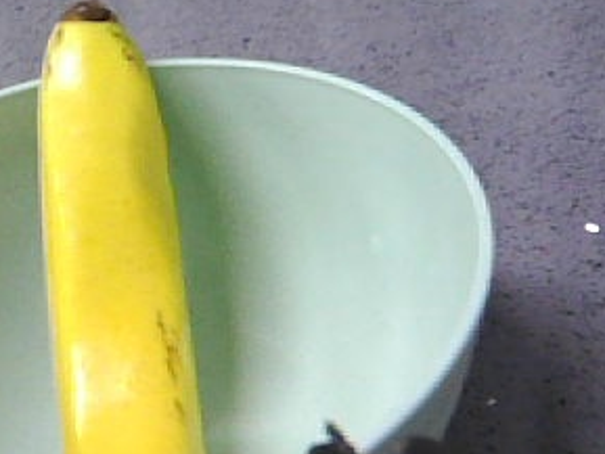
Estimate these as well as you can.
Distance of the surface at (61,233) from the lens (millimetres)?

~297 millimetres.

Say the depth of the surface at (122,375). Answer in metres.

~0.278 metres.

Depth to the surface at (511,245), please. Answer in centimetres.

~39.3 centimetres.

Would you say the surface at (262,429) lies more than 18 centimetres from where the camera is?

Yep.

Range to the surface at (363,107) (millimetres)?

~309 millimetres.

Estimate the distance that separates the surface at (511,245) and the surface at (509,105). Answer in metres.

~0.106 metres.

